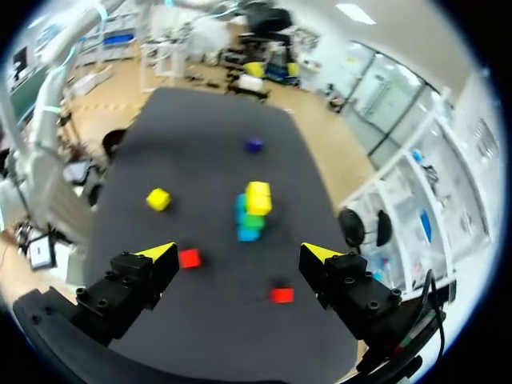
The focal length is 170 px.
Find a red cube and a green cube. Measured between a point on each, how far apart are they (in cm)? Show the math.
Red cube: pixel (282, 295), depth ≈ 28.4 cm
Green cube: pixel (253, 222), depth ≈ 32.5 cm
Offset in the image plane ≈ 16.1 cm
Depth offset = 32.5 - 28.4 = 4.1 cm
Straight-line distance = sqrt(offset in the image plane^2 + depth offset^2) = sqrt(16.1^2 + 4.1^2) = 16.6 cm
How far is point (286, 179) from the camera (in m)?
0.505
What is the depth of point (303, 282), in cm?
33.7
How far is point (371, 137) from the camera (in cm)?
259.7
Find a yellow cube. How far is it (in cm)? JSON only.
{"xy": [158, 199], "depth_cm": 31.5}
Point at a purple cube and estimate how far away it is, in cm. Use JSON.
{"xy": [253, 144], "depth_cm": 52.0}
